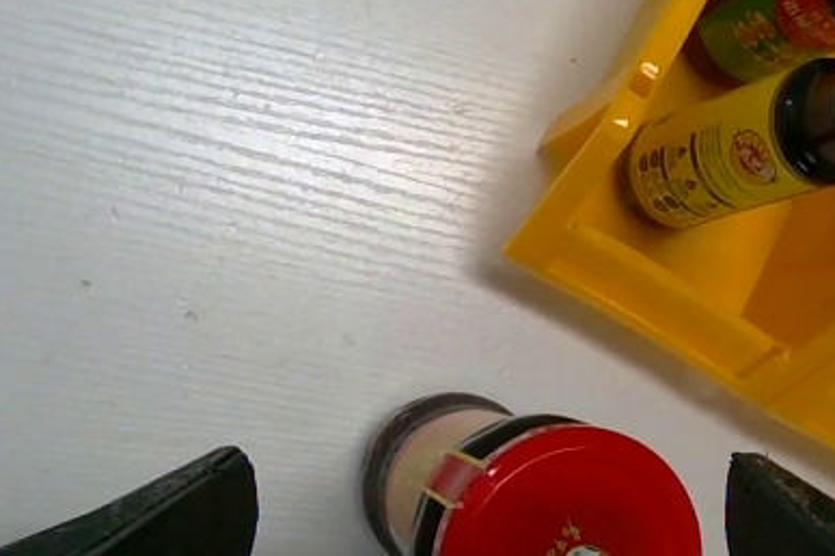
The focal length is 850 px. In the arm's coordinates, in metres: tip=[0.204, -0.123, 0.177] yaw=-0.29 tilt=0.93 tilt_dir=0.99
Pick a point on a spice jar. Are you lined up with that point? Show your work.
Spice jar: at (544, 533)
Where the gripper would land if it went straight down: (338, 416)
Error right in the picture ≈ 0.026 m
Error up in the picture ≈ -0.019 m
Picture right, in the arm's axes = (cos(yaw), sin(yaw)) = (cos(-0.29), sin(-0.29)) = (0.958, -0.286)
Picture up, in the arm's axes = (-sin(yaw), cos(yaw)) = (0.286, 0.958)
Move = error right × picture right + error up × picture up = 0.026 × (0.958, -0.286) + (-0.019) × (0.286, 0.958) = (0.019, -0.026) m
Goal = tip + move = (0.204, -0.123) + (0.019, -0.026) = (0.223, -0.149) m
Length of the move = √(0.019² + (-0.026)²) = 0.032 m
Lined up (within 0.02 m)? 0.032 ≥ 0.02, so no
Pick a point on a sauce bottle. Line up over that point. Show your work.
Sauce bottle: at (803, 130)
Where the gripper would land if it went straight down: (338, 416)
Error right in the picture ≈ 0.110 m
Error up in the picture ≈ 0.084 m
Picture right, in the arm's axes = (cos(yaw), sin(yaw)) = (cos(-0.29), sin(-0.29)) = (0.958, -0.286)
Picture up, in the arm's axes = (-sin(yaw), cos(yaw)) = (0.286, 0.958)
Move = error right × picture right + error up × picture up = 0.110 × (0.958, -0.286) + 0.084 × (0.286, 0.958) = (0.129, 0.049) m
Goal = tip + move = (0.204, -0.123) + (0.129, 0.049) = (0.333, -0.074) m
Length of the move = √(0.129² + 0.049²) = 0.138 m
Lined up before moving (within 0.02 m)? 0.138 ≥ 0.02, so no
